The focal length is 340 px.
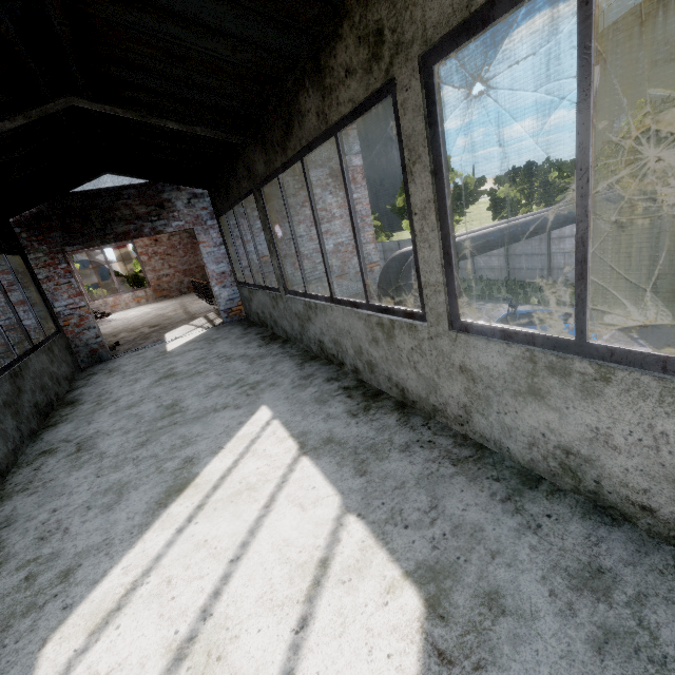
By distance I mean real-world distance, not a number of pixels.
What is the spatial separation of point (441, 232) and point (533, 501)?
1.60m

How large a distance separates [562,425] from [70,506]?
3484 mm

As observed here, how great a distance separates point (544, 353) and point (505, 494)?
834mm

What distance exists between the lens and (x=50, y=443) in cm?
380

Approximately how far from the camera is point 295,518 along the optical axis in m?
2.06

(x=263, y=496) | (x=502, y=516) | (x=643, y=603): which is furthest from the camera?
(x=263, y=496)

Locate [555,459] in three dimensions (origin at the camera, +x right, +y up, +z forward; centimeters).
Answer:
(119, -67, 185)

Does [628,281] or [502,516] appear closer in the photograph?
[502,516]

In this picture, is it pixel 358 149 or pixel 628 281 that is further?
pixel 628 281

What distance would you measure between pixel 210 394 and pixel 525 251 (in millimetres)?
23997

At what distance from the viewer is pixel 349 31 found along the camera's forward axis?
6.98ft

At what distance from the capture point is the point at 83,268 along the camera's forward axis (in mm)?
79125

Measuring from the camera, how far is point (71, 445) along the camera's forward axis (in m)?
3.64

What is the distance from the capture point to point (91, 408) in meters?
4.56

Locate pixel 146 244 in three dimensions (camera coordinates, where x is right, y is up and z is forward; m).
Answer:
(-8.89, 4.33, 15.67)

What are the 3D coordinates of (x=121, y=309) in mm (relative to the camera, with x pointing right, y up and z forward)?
(-10025, 1299, 15688)

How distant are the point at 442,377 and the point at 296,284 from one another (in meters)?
6.65

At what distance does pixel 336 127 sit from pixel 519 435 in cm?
253

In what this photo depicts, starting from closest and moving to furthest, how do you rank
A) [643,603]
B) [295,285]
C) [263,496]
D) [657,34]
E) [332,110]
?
[643,603] < [263,496] < [332,110] < [295,285] < [657,34]

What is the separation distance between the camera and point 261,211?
471 centimetres

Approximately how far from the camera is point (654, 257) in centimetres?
1309

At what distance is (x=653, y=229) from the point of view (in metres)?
12.8

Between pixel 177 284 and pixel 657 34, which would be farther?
pixel 657 34
